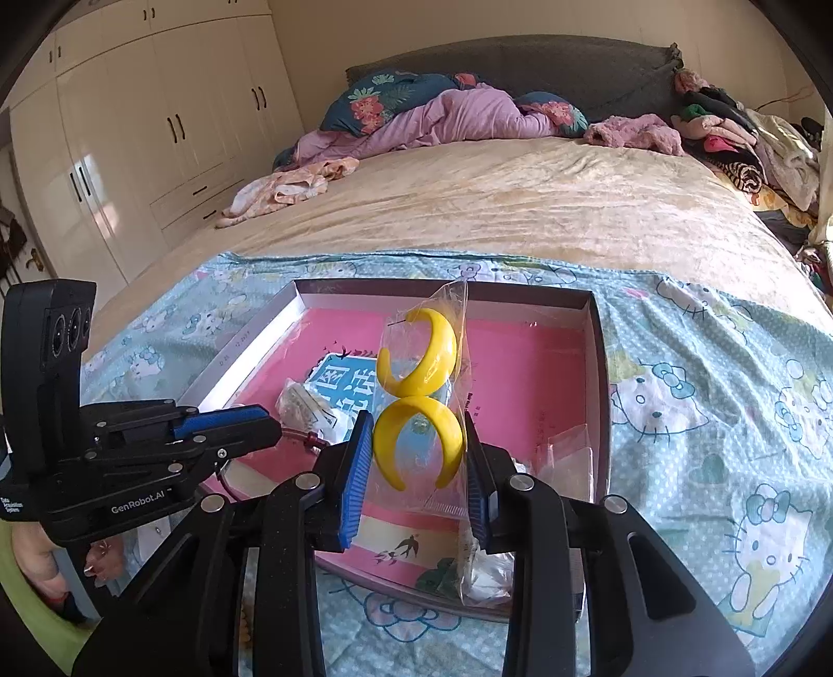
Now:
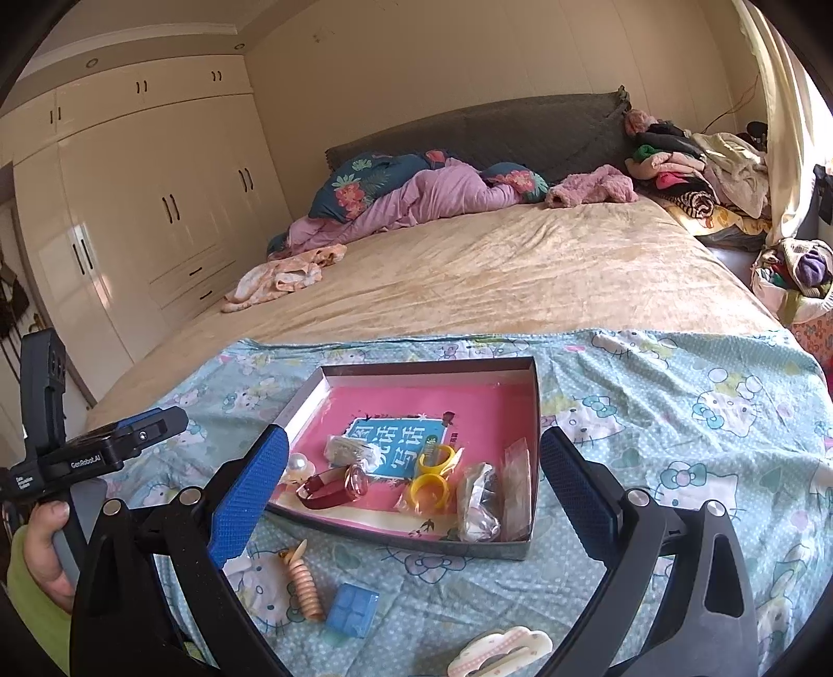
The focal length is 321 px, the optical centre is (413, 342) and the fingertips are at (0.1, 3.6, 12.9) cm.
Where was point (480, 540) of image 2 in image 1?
[491, 601]
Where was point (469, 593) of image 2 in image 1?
[458, 664]
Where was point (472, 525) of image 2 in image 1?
[483, 573]
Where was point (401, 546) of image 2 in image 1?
[360, 580]
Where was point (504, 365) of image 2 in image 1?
[545, 297]
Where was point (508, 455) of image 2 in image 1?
[553, 448]
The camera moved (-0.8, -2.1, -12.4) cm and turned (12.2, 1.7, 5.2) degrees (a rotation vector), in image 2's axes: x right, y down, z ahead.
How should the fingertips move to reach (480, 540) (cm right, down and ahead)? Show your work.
Match in image 1: (491, 601)
Lens distortion: too large to triangulate
Estimated depth: about 20.2 cm
Right of the camera: about 5.0 cm
Down from the camera: about 14.8 cm
From the fingertips = (right, down, depth) - fingertips = (5.0, 14.8, 20.2) - (0.1, 3.6, 12.9) = (4.9, 11.2, 7.3) cm
Between the fingers? no
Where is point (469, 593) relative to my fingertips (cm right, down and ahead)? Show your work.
Match in image 1: (458, 664)
Lens distortion: too large to triangulate
Estimated depth: about 18.2 cm
Right of the camera: about 4.2 cm
Down from the camera: about 18.9 cm
From the fingertips = (right, down, depth) - fingertips = (4.2, 18.9, 18.2) - (0.1, 3.6, 12.9) = (4.1, 15.3, 5.3) cm
Between the fingers? no
